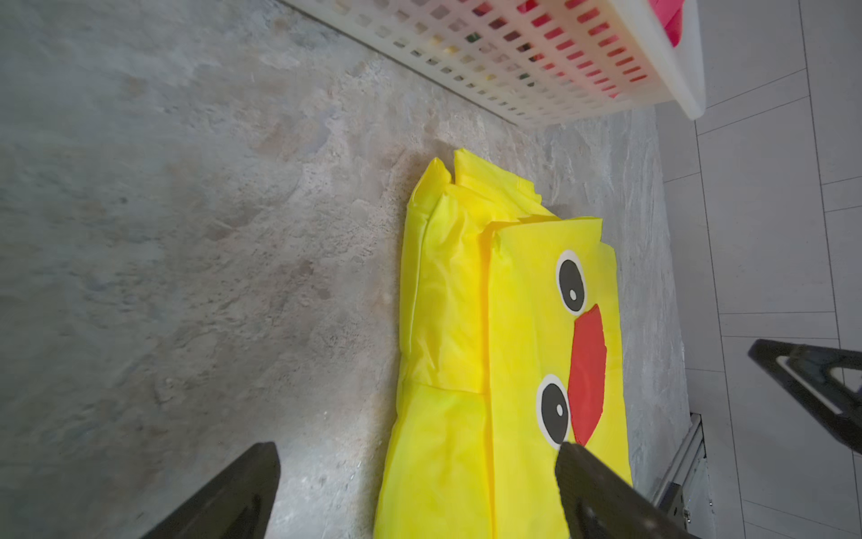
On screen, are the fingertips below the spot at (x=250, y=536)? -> No.
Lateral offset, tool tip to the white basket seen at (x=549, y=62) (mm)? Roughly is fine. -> 65 millimetres to the right, approximately.
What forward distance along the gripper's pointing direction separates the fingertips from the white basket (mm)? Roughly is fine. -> 123 millimetres more.
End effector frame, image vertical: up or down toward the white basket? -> Shift up.
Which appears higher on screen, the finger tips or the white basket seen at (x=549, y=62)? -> The white basket seen at (x=549, y=62) is higher in the shot.
